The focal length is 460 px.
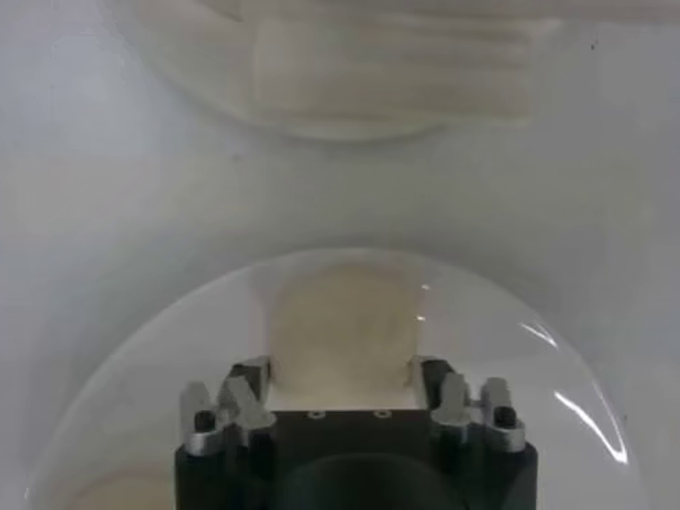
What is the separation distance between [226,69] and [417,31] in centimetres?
10.9

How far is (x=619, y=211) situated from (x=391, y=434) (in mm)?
219

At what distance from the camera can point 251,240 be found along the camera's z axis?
245mm

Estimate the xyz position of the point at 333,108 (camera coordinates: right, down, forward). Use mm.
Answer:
(-4, -81, 254)

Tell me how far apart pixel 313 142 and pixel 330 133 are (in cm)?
1.0

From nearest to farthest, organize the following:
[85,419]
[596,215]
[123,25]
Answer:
1. [85,419]
2. [123,25]
3. [596,215]

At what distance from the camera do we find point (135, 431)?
21.7 centimetres

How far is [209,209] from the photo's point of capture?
0.243 meters

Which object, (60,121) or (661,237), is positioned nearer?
(60,121)

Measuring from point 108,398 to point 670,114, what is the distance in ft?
1.194

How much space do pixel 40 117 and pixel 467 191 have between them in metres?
0.238

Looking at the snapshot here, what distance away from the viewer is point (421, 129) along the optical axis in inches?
10.39

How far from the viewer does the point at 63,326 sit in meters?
0.226

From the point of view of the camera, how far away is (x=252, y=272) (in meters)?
0.234

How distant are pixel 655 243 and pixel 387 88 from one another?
189 mm

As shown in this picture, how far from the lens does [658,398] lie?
10.75 inches

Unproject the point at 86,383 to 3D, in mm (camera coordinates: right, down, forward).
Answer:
(-130, 66, 225)

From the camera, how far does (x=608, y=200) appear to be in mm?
282

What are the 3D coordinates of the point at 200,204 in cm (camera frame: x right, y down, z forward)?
(-7.5, -2.7, 24.3)

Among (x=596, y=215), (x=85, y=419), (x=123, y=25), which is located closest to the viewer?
(x=85, y=419)

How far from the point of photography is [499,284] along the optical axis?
26.1cm

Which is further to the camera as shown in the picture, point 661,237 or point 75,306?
point 661,237

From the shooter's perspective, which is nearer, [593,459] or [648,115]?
[593,459]
